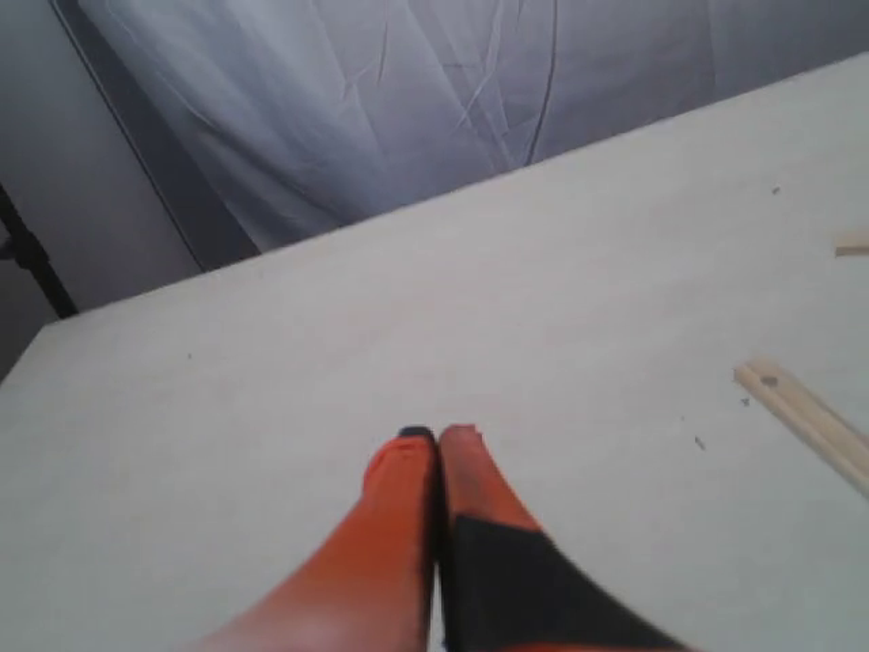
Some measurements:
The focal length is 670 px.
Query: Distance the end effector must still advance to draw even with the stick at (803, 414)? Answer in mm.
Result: 189 mm.
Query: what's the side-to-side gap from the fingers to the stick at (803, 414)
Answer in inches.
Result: Right: 7 in.
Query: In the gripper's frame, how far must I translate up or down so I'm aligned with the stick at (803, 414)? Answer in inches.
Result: Down: 4 in.
